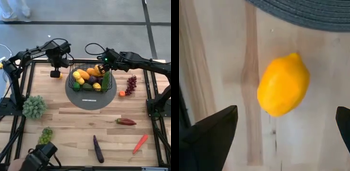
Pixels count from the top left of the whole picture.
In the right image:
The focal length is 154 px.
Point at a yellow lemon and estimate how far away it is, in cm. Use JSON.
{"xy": [283, 84], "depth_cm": 14.4}
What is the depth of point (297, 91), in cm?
14.5
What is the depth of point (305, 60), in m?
0.178
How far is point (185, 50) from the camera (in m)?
0.169
